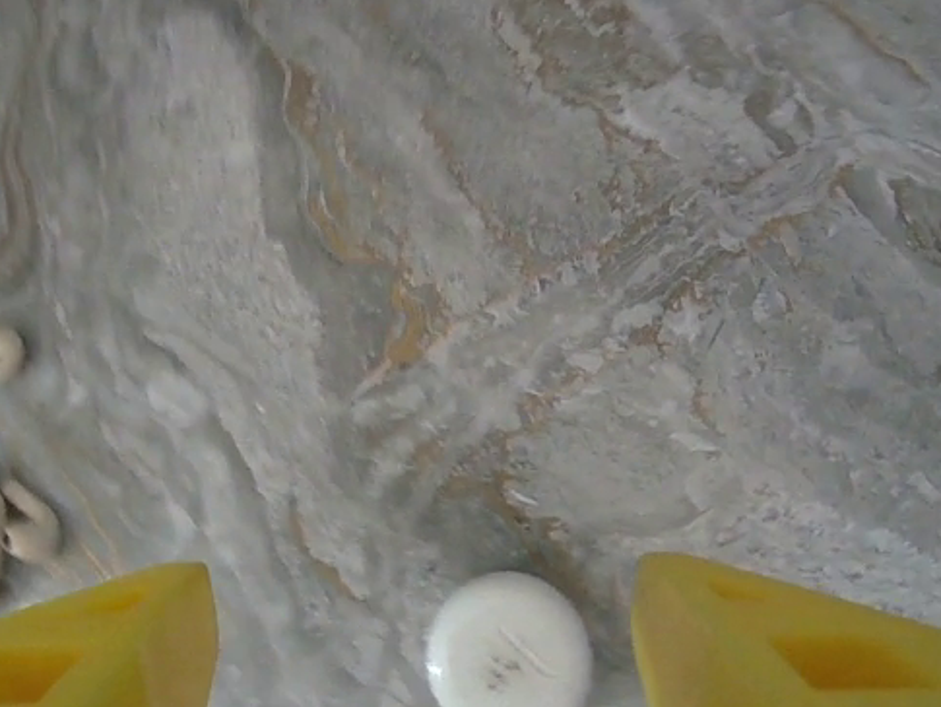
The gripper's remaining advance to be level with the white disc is 3.4 inches.
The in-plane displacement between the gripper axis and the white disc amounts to 1.1 inches to the right and 4.5 inches down.
